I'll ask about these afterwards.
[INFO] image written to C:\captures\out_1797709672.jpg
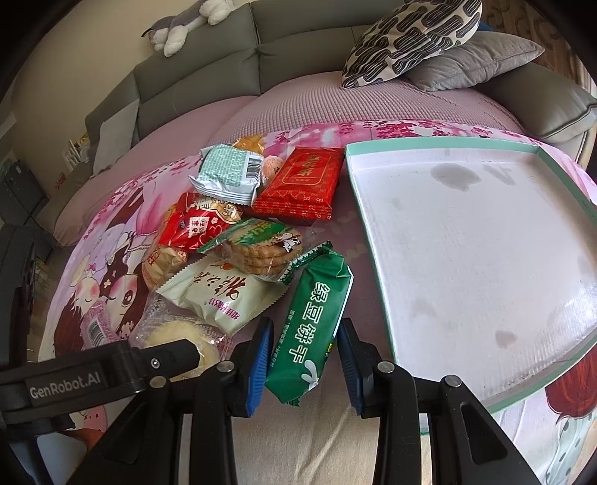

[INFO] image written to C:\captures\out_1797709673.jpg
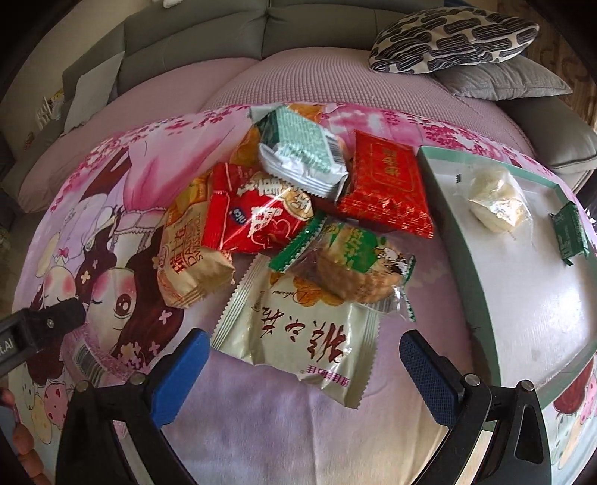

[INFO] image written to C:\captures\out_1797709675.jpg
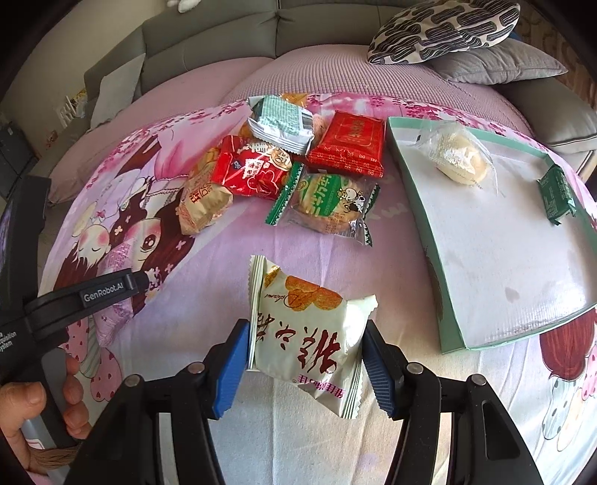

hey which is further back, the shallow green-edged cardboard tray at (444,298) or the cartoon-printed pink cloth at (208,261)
The cartoon-printed pink cloth is deeper.
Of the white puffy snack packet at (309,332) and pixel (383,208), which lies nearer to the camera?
The white puffy snack packet at (309,332).
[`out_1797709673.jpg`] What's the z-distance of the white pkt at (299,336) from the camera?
The depth is 10.9 centimetres.
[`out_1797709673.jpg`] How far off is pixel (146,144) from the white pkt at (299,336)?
About 32.7 centimetres, straight-line.
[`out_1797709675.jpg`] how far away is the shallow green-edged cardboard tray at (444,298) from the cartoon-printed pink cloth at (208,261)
Just about 17.4 centimetres.
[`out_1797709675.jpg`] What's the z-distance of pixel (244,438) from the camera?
Roughly 11.4 centimetres from the viewpoint.
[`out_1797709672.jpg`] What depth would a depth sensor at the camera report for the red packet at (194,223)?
It's about 16.5 centimetres away.
